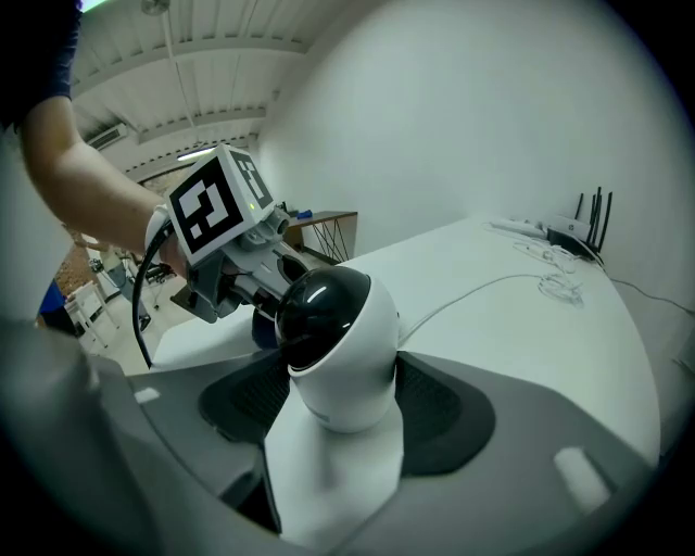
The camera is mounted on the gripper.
Where along the depth axis is the point at x=320, y=295, counting from the camera in meters? Roughly 0.072 m.
please estimate depth for the point at x=304, y=187
Measure in meters. Roughly 1.918 m.
What's the range from the camera to the point at x=247, y=381 in meters? Roughly 0.052 m.
what depth is the point at x=467, y=325 at
Measure in meters. Roughly 0.167 m.
Is it more than 0.4 m from the camera to the point at x=484, y=175? Return a boolean. True
From the camera's point of view, which is nearer: the point at x=351, y=230 or the point at x=321, y=313? The point at x=321, y=313.
